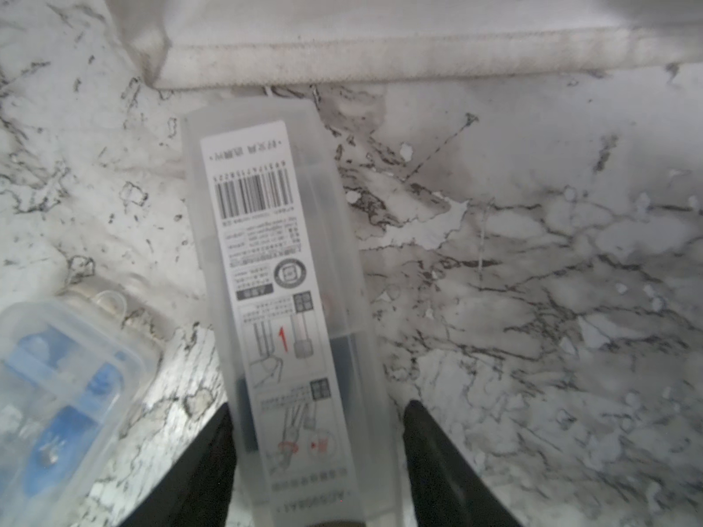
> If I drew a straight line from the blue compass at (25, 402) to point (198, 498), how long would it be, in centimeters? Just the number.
5.9
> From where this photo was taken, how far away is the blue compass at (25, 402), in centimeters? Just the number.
7.3
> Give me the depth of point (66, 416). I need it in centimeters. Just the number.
7.5
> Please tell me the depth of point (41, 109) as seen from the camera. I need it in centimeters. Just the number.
8.3
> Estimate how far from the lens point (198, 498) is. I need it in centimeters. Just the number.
6.2
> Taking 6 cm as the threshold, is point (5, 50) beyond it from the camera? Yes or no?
yes
